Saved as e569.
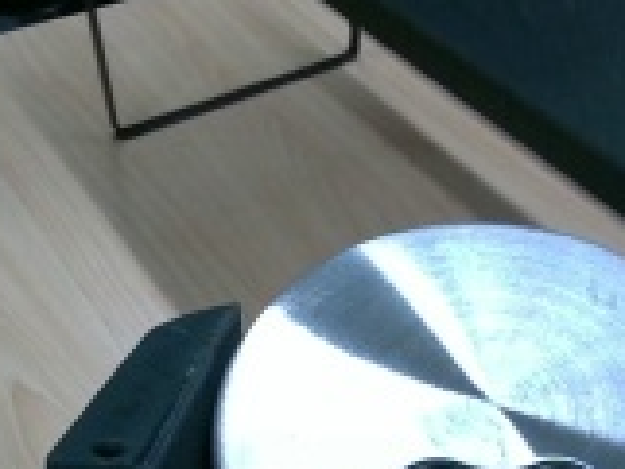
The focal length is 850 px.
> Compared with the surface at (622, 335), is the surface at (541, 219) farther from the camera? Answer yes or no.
Yes.
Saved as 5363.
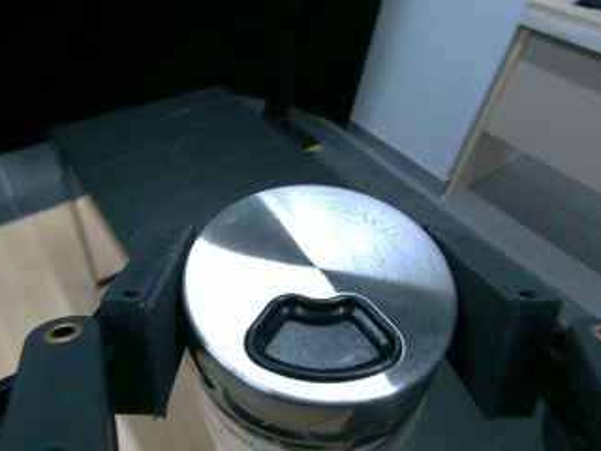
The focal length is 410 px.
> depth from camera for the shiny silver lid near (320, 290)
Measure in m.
0.083 m.
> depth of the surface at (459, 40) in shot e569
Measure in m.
0.259 m.
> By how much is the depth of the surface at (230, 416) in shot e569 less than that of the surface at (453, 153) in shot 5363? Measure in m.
1.430 m.
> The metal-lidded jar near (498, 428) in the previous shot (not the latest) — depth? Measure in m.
0.081 m.
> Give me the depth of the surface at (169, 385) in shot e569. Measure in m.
0.086 m.
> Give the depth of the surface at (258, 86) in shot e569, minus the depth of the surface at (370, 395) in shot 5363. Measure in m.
0.544 m.
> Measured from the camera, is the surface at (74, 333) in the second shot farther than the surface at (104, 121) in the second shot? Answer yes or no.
No.
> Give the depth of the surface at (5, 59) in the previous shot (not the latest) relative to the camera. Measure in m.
0.642 m.
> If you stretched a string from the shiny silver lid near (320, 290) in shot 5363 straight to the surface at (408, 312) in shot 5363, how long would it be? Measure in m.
0.018 m.
